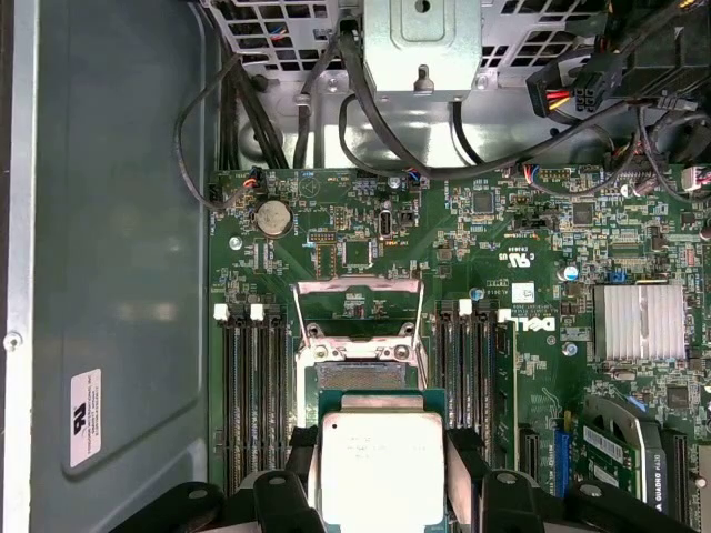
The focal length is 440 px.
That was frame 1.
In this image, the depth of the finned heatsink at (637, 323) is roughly 24.2cm.
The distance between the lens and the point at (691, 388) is 24.9cm.
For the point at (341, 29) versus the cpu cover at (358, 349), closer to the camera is the point at (341, 29).
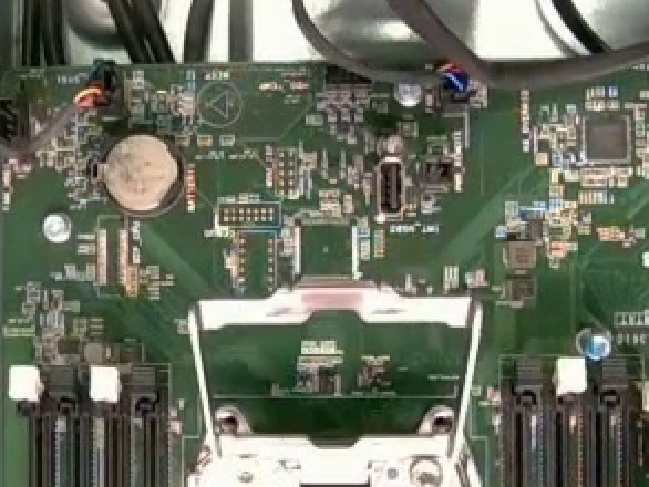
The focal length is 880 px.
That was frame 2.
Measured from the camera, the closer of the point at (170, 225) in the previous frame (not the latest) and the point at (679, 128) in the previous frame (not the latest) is the point at (170, 225) in the previous frame (not the latest).
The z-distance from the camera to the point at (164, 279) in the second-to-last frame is 21.1cm.
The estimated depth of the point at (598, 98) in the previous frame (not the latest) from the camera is 17.3cm.
